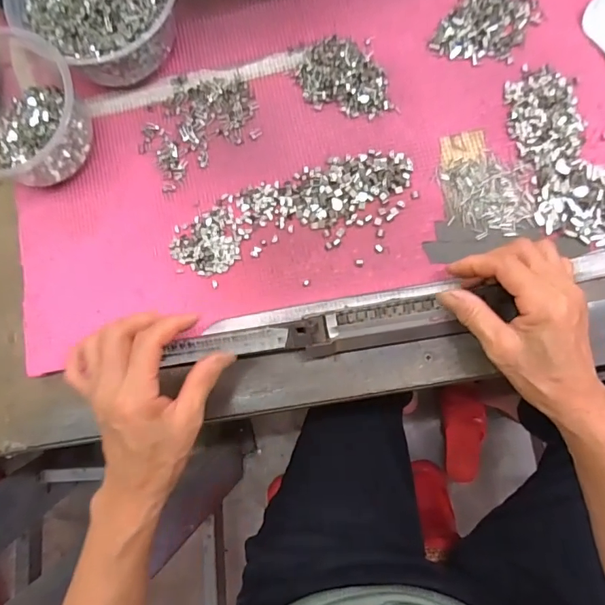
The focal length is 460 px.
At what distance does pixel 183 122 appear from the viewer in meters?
0.413

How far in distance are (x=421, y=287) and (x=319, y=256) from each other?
0.281ft

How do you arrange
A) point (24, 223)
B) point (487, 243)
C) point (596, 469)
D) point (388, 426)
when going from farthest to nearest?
point (388, 426), point (24, 223), point (487, 243), point (596, 469)

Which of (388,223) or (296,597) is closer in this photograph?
(388,223)

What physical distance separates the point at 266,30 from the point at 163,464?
376 millimetres

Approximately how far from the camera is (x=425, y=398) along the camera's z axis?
1.003 meters

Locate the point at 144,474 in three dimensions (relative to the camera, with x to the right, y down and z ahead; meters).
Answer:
(-0.108, 0.119, 0.301)

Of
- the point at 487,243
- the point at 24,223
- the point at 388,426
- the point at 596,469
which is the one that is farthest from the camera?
the point at 388,426

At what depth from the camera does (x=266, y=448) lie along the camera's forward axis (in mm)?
1023

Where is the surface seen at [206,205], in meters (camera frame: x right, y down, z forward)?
(-0.080, -0.078, 0.396)

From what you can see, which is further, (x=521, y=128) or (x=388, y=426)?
(x=388, y=426)

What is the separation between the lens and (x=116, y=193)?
408mm

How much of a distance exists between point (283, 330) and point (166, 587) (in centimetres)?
87.8

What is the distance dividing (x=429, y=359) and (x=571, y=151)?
0.641ft

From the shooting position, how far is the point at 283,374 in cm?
37.3

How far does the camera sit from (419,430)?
3.279 ft

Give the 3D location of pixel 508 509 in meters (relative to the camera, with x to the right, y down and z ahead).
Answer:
(0.246, 0.249, 0.518)

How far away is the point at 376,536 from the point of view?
0.496m

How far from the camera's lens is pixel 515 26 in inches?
15.84

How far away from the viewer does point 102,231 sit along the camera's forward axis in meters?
0.404

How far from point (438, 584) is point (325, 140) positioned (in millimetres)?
435

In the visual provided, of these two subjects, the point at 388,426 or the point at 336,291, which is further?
the point at 388,426

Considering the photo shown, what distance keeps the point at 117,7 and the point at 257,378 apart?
307 mm
